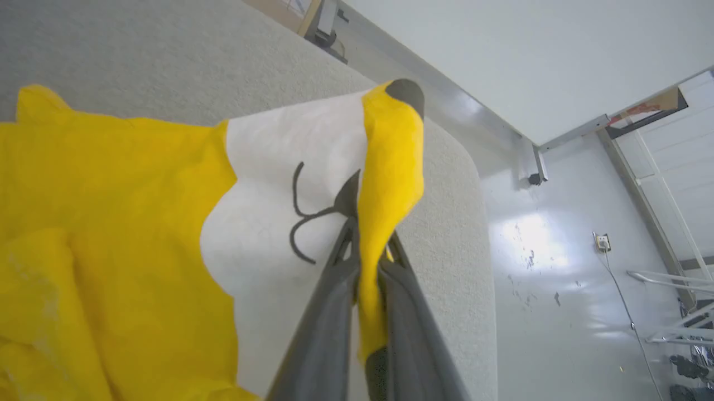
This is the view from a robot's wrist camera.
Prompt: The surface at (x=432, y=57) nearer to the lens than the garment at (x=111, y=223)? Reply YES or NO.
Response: NO

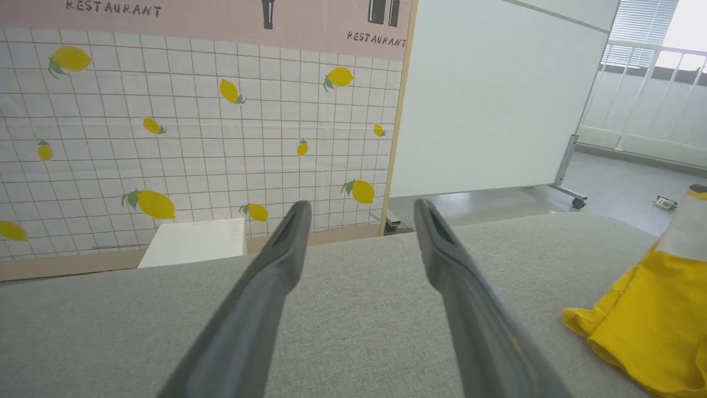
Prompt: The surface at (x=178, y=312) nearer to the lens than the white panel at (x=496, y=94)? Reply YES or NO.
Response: YES

